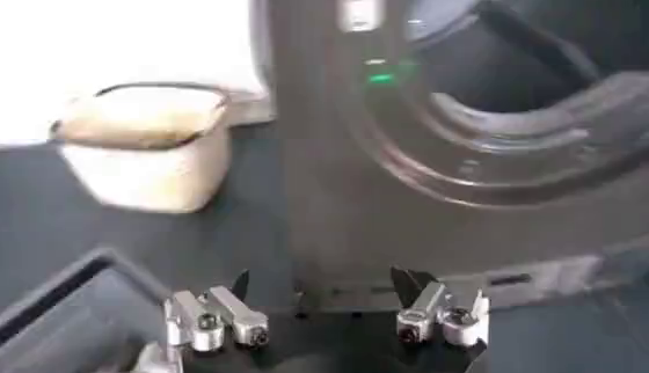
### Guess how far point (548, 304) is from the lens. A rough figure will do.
The depth is 52 cm.

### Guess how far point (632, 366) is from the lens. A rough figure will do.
The depth is 45 cm.

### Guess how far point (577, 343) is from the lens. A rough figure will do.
The depth is 48 cm.

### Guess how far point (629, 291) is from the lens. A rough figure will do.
The depth is 53 cm.

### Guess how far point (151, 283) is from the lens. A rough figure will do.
The depth is 61 cm.

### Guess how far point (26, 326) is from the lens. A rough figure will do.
The depth is 57 cm.

